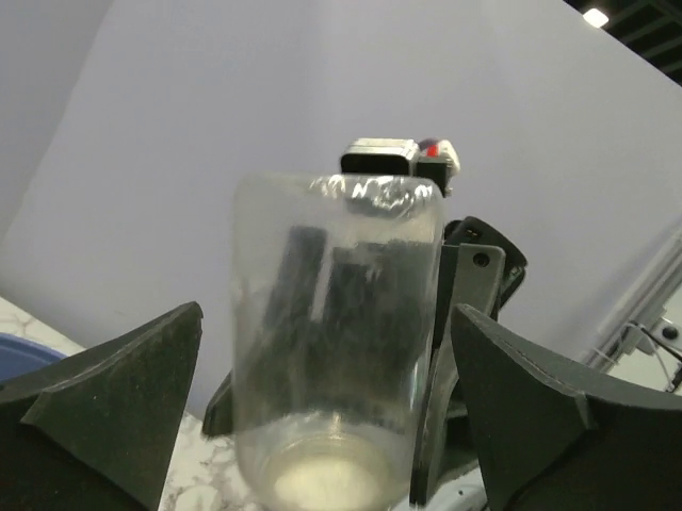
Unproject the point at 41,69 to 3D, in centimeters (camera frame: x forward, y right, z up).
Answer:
(65.3, -48.0, 30.2)

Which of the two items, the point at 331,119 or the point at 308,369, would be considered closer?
the point at 308,369

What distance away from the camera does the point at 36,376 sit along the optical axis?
0.085 metres

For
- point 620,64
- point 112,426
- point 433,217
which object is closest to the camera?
point 112,426

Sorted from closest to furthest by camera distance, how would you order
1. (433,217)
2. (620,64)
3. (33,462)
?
1. (33,462)
2. (433,217)
3. (620,64)

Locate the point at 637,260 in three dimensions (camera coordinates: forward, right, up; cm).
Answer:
(70.9, 50.3, 0.1)

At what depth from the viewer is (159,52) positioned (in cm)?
70.4

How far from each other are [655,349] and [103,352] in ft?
2.703

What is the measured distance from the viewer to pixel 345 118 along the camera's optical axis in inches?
27.60

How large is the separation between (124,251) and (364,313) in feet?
2.568

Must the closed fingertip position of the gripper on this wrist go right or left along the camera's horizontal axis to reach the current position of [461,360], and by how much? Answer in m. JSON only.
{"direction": "right", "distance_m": 0.045}

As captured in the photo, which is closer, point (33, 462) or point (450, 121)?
point (33, 462)

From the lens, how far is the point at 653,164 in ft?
2.219

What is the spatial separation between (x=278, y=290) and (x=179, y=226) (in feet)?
2.305

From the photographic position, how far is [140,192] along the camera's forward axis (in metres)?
0.762

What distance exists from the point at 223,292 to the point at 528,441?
0.752 metres

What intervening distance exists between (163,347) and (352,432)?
0.206 feet

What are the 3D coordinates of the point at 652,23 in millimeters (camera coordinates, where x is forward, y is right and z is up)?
(2375, 1768, 1359)

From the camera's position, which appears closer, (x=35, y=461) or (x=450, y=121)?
(x=35, y=461)

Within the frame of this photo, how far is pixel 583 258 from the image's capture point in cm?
71.5

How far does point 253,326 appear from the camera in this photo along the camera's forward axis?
0.135 m

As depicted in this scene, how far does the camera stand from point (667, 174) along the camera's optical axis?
678 mm

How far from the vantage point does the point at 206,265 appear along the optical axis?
2.562 feet

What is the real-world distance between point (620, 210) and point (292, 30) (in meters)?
0.623

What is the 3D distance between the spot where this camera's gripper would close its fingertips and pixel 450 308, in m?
0.072

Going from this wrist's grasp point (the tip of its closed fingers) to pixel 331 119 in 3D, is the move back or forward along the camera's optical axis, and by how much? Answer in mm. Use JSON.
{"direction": "forward", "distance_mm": 554}

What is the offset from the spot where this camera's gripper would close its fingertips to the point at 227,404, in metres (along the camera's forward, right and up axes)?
(0.009, -0.038, -0.036)
